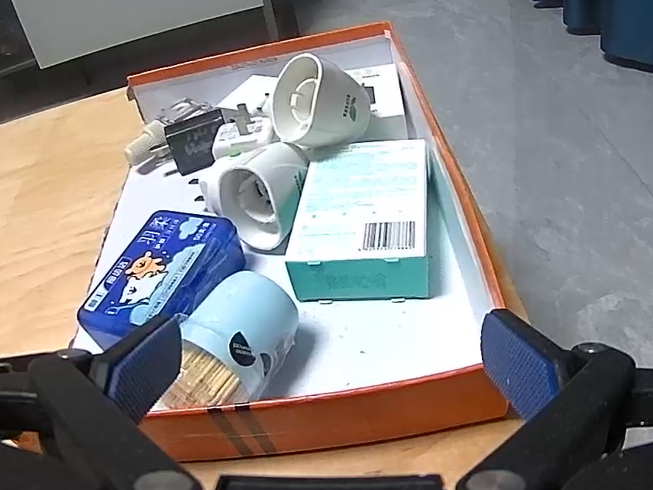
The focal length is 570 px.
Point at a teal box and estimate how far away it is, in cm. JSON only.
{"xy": [364, 217], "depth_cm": 31.8}
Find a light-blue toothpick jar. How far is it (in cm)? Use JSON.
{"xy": [242, 339], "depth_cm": 25.6}
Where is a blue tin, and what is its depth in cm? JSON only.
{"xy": [166, 272], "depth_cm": 30.6}
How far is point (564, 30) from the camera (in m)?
1.364
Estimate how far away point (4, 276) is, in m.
0.367
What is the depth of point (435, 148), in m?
0.334
